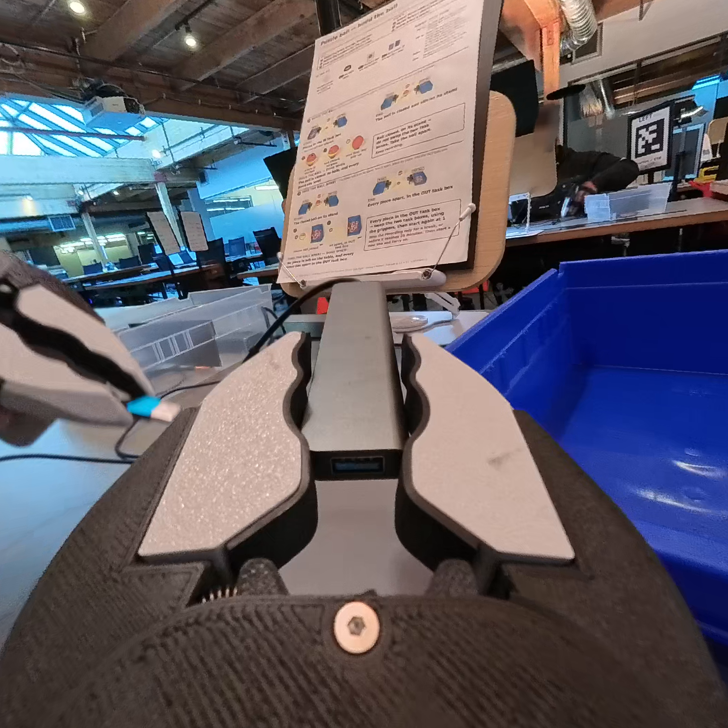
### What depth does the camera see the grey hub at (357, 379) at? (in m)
Approx. 0.118 m.

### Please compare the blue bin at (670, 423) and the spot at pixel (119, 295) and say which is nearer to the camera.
The blue bin at (670, 423).

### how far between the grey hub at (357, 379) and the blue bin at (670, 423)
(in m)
Approx. 0.271 m.

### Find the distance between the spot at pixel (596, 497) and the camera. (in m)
Approx. 0.073 m.

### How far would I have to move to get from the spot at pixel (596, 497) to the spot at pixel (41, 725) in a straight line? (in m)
Approx. 0.088 m.

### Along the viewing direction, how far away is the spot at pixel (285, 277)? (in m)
Approx. 0.565 m.

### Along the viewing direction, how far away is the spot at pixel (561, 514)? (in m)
Approx. 0.070 m.

